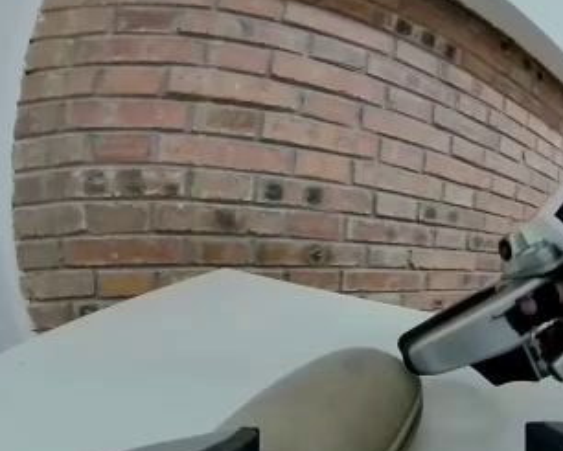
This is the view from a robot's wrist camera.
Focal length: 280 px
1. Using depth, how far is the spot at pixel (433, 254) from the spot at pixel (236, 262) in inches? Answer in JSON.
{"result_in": 18.5}
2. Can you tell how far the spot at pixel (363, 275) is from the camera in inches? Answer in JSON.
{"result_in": 24.0}
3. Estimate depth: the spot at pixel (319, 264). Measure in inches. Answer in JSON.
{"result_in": 23.2}
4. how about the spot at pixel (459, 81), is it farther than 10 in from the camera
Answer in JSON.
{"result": true}
